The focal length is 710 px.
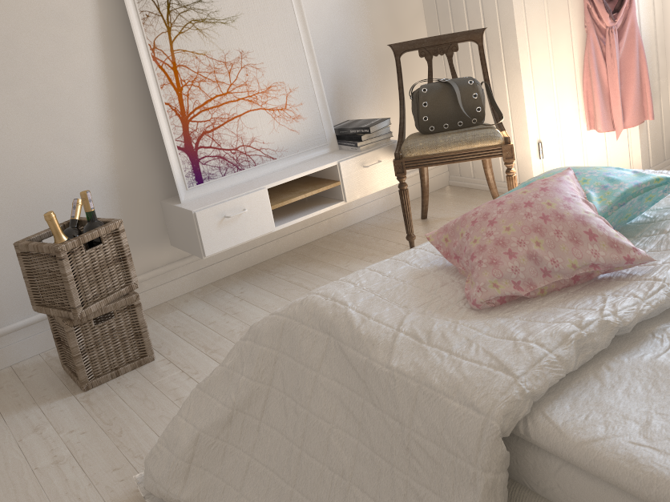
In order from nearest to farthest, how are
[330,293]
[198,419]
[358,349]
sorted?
1. [358,349]
2. [330,293]
3. [198,419]

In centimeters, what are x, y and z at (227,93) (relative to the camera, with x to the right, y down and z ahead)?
(-48, -69, 305)

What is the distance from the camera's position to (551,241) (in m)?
1.44

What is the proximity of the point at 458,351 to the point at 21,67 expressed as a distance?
7.06 feet

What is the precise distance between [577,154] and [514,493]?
2.64 meters

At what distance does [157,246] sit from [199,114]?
61 cm

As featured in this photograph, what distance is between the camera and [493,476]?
112 centimetres

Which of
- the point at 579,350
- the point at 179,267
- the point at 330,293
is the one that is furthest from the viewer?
the point at 179,267

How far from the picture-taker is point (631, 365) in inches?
47.4

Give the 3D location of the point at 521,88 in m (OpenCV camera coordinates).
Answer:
(0.92, -0.80, 3.46)

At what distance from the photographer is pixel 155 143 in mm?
3012

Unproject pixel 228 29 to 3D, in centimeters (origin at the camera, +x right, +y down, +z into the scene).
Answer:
(-47, -98, 303)

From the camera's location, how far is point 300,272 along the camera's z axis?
322 centimetres

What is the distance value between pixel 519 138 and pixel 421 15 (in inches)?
34.4

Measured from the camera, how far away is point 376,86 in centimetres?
368

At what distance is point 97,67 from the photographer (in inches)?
110

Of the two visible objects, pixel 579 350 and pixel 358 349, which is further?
pixel 358 349

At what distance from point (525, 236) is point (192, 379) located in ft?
4.64

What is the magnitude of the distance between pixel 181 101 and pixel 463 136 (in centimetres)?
123

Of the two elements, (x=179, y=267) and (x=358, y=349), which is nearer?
(x=358, y=349)

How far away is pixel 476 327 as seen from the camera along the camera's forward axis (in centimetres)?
135

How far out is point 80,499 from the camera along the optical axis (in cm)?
195

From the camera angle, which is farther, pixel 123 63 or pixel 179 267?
pixel 179 267
